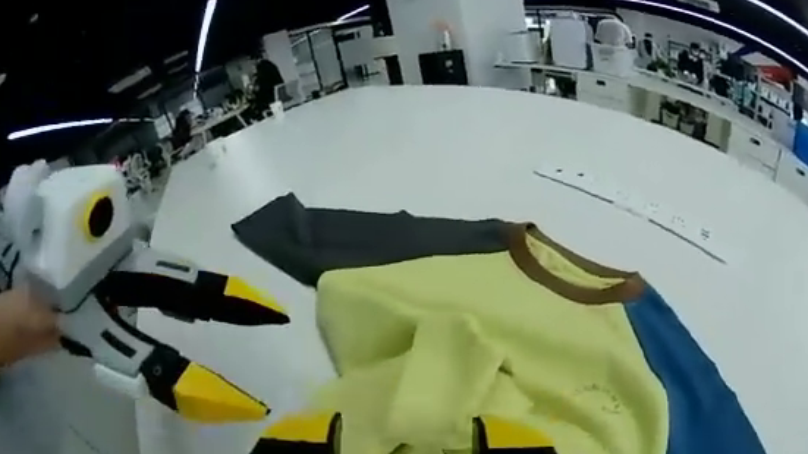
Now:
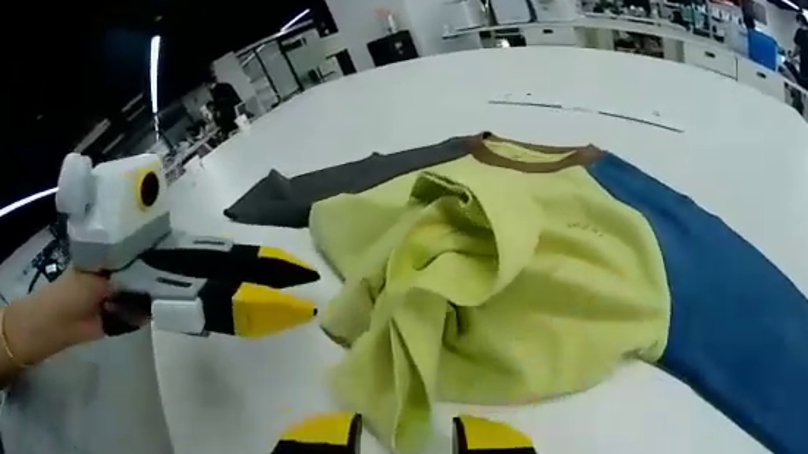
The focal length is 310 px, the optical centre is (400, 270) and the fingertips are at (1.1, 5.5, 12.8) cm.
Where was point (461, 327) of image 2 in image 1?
out of view
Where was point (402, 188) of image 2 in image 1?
[426, 279]
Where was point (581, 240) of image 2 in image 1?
[596, 414]
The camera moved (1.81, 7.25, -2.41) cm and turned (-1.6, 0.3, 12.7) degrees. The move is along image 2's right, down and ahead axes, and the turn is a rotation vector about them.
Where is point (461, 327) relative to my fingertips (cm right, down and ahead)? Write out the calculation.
Match in image 1: out of view, so can't triangulate
Estimated depth ≈ 16.0 cm
Right of the camera = (x - centre x) * depth / focal length = (461 - 400) * 16.0 / 310 = 3.1 cm
Down from the camera = (y - centre y) * depth / focal length = (327 - 270) * 16.0 / 310 = 2.9 cm
Offset = (right, down, depth) - fingertips = (3.1, 2.9, 16.0) - (1.1, 5.5, 12.8) = (2.0, -2.6, 3.2) cm
Between the fingers? no
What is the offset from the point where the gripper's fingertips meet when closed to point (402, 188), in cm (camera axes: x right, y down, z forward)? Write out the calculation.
Match in image 1: (426, 279)
Lens distortion: small
Without the rotation = (426, 279) rotated by (1.6, -0.3, -12.7) degrees = (425, 265)
Disparity in y = 265 - 188 = 77 px
Pixels from centre = 265 - 270 = -5 px
Depth = (focal length * move down - pixels from centre * move ahead) / disparity = (310 * 7.25 - (-5) * (-2.41)) / 77 = (2247.5 - 12.05) / 77 = 2235.45 / 77 = 29.0 cm
Right of the camera ≈ 0.2 cm
Down from the camera ≈ -7.9 cm
Offset = (right, down, depth) - fingertips = (0.2, -7.9, 29.0) - (1.1, 5.5, 12.8) = (-0.9, -13.4, 16.2) cm
Between the fingers? no
